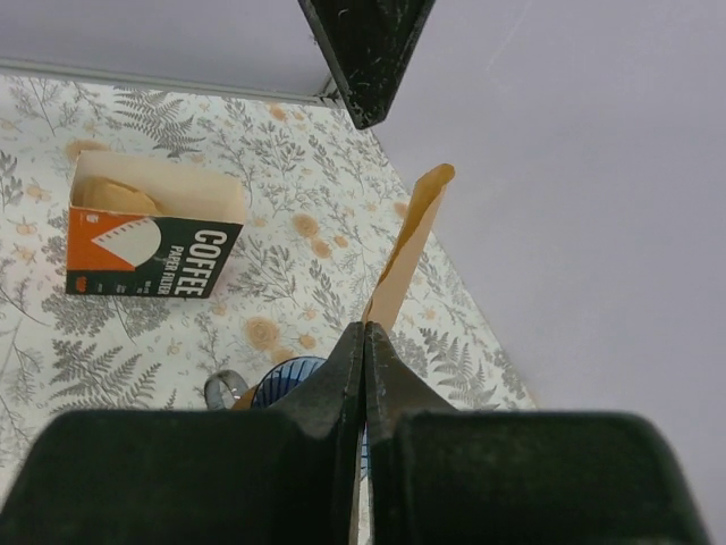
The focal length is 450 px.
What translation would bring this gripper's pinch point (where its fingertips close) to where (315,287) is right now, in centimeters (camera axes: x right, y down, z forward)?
(-6.4, -0.6, 41.8)

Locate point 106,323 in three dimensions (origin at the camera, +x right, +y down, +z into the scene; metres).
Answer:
(-0.245, 0.043, 0.414)

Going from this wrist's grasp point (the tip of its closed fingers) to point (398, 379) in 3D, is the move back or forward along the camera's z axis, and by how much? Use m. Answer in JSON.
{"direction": "back", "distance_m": 0.055}

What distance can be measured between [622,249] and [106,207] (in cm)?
55.9

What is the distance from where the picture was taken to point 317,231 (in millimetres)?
620

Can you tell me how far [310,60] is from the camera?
78.9 cm

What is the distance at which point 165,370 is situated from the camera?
0.42 m

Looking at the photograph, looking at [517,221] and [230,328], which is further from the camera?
[517,221]

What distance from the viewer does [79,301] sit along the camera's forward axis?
41.1 cm

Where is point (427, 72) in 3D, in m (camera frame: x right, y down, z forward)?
(0.096, -0.331, 0.713)

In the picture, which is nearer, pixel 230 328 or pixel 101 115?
pixel 230 328

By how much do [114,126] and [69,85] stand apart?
72mm

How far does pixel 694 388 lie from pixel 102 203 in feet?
2.12

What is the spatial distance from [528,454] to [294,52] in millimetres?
840

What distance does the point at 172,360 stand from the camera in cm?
42.8

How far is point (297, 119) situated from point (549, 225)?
0.43 meters

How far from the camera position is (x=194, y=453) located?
0.03m

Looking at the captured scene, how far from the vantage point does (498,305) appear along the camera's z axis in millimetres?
690

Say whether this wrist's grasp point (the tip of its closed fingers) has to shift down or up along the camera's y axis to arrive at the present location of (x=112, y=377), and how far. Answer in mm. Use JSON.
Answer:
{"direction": "down", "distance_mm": 70}

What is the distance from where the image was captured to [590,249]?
57.1 centimetres

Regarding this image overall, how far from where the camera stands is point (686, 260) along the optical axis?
1.617ft

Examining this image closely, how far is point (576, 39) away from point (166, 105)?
21.07 inches

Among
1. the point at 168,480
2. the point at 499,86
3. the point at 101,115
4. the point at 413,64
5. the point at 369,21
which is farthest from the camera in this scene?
the point at 413,64

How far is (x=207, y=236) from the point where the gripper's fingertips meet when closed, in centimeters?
28.7

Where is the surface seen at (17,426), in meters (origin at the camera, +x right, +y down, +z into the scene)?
(-0.272, 0.116, 0.341)

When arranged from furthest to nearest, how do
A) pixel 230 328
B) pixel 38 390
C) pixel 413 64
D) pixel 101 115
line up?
pixel 413 64, pixel 101 115, pixel 230 328, pixel 38 390

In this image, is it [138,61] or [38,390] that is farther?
[138,61]
